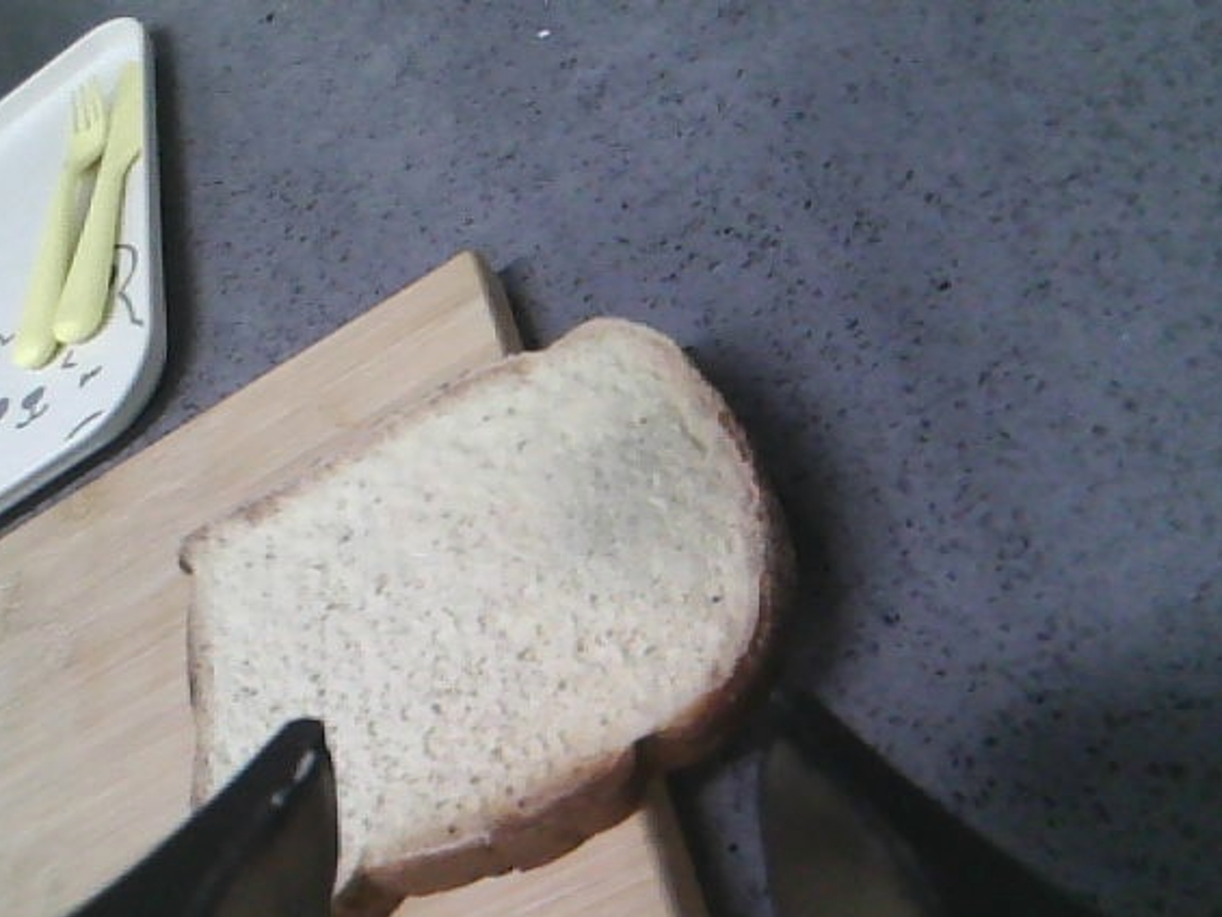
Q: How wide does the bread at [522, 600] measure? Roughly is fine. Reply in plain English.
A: From the image, the width of the bread at [522, 600] is estimated at 5in.
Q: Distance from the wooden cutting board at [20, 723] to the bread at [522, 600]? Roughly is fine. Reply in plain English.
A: From the bread at [522, 600] to the wooden cutting board at [20, 723] it is 7in.
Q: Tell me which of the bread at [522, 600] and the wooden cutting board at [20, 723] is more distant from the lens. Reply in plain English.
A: Depth comparison of the bread at [522, 600] and the wooden cutting board at [20, 723]: the farther is the wooden cutting board.
